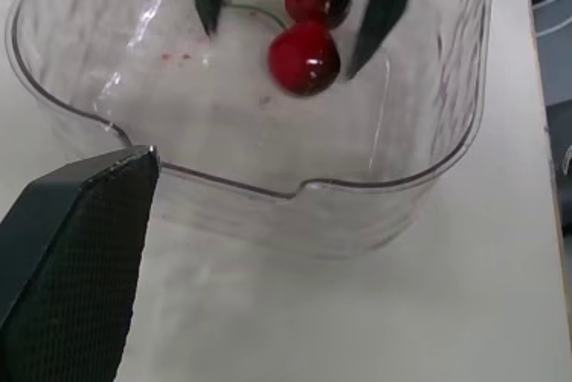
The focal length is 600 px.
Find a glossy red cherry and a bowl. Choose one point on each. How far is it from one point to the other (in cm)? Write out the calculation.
Glossy red cherry: pixel (302, 55), depth ≈ 25.0 cm
Bowl: pixel (224, 112), depth ≈ 25.9 cm
Gap in the image plane ≈ 4.1 cm
Depth gap = 25.9 - 25.0 = 0.9 cm
Total distance = √(gap in the image plane² + depth gap²) = √(4.1² + 0.9²) = 4.2 cm
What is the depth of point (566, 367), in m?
0.22
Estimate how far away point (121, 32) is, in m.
0.27
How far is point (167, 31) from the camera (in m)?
0.28
